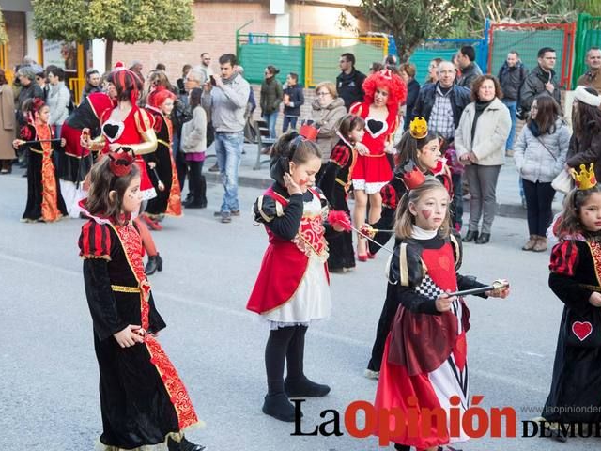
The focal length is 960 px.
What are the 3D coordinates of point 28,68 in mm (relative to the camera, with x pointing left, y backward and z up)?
(4581, -16278, 2651)

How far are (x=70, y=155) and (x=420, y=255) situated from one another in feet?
24.5

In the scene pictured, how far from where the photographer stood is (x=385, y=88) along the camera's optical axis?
970 centimetres

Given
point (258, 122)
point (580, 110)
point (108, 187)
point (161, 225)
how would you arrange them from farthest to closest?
point (258, 122), point (161, 225), point (580, 110), point (108, 187)

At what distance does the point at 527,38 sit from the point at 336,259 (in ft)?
32.6

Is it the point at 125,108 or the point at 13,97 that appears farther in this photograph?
the point at 13,97

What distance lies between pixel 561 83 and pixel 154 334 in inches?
534

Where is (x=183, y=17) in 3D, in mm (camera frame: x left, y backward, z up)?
(2245, -18514, 3995)

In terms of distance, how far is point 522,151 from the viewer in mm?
10361

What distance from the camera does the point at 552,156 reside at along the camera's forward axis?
1008 cm

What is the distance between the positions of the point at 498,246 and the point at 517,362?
4103mm

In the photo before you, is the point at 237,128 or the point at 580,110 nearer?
the point at 580,110

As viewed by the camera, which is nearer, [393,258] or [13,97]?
[393,258]

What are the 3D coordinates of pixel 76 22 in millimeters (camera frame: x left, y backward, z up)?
(4000, -17240, 3631)

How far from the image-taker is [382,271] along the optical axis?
9397mm

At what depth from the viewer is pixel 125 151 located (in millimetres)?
4687

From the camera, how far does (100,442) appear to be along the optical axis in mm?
4794

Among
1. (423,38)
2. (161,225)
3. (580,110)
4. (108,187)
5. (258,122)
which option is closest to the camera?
(108,187)

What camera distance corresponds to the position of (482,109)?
10671 millimetres

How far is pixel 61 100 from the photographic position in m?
15.6

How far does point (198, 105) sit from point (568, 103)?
6465 mm

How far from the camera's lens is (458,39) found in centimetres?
1892

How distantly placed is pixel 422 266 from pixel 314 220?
0.99m
